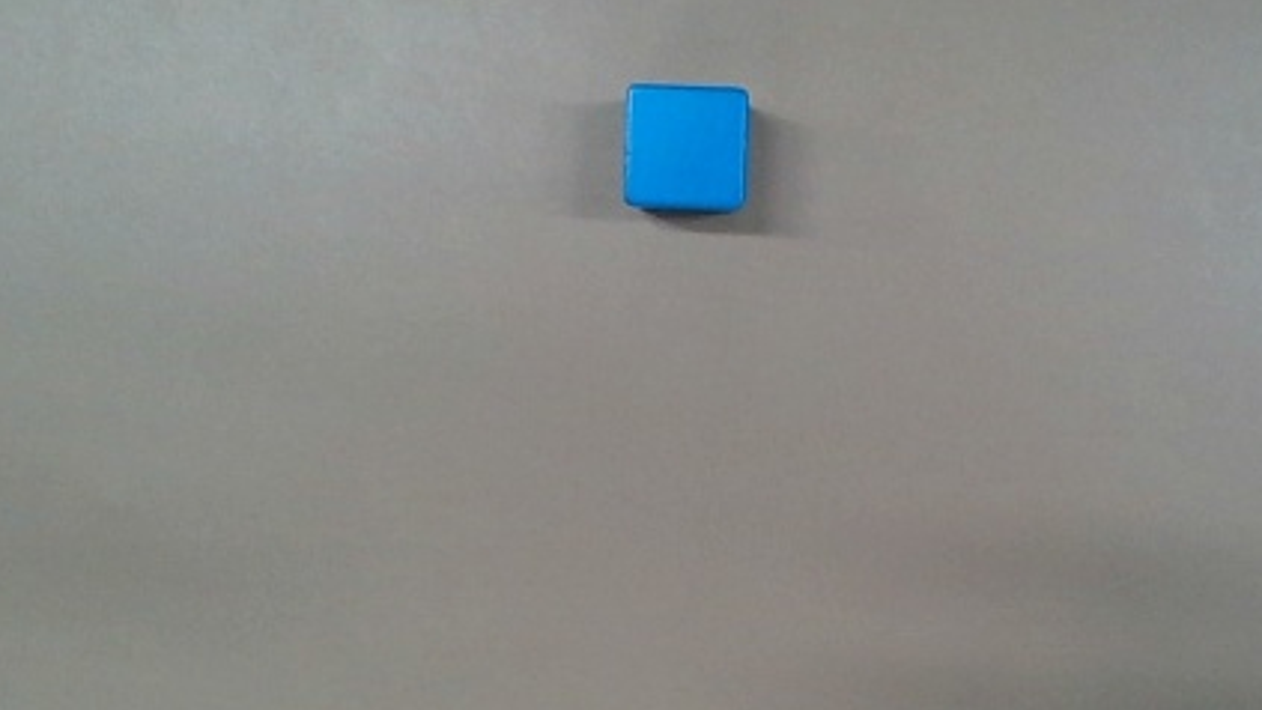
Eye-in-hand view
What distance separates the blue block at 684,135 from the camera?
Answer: Roughly 477 millimetres.
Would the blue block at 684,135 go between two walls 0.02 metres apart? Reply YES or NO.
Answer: NO
